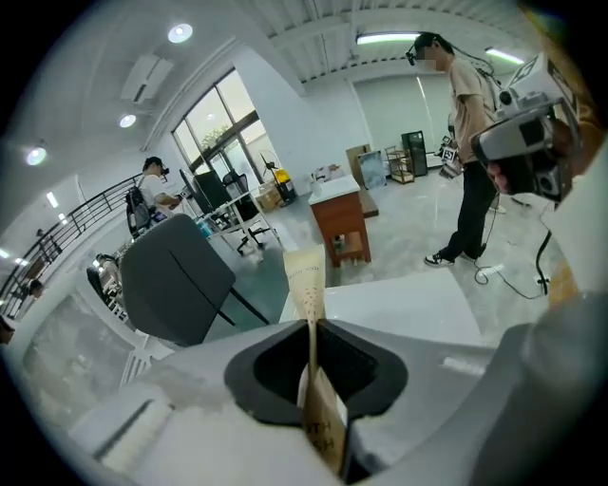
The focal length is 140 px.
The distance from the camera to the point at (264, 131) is 10 feet.
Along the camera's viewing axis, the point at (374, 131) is 8 feet out.
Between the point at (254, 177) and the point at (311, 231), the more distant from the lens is the point at (254, 177).
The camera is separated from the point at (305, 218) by 7 feet.
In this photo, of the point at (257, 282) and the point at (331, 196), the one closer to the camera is the point at (331, 196).
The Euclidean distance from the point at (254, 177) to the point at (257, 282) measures 12 feet.
